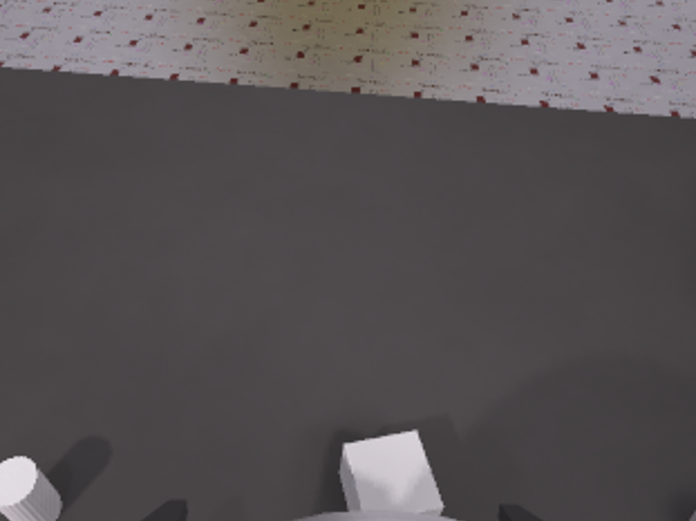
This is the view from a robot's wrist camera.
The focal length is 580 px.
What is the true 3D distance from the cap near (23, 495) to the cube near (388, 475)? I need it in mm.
116 mm

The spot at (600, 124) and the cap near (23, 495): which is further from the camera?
the spot at (600, 124)

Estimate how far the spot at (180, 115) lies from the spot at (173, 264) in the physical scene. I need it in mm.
125 mm

